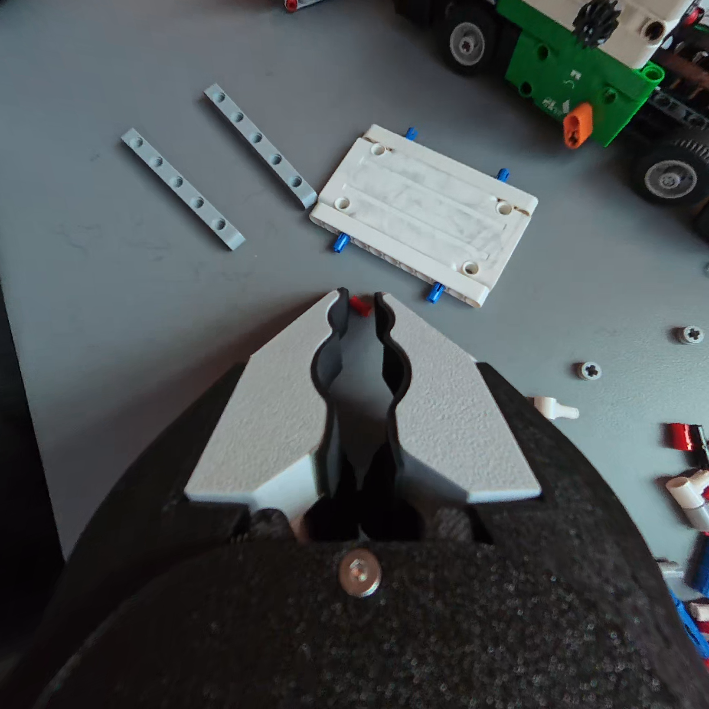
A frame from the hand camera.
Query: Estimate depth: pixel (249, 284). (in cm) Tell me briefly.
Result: 16 cm or so.
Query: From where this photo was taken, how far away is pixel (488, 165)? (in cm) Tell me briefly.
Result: About 16 cm from the camera.
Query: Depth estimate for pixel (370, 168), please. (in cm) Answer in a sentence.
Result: It's about 16 cm away.
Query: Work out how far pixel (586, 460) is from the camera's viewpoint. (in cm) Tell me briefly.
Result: About 7 cm.
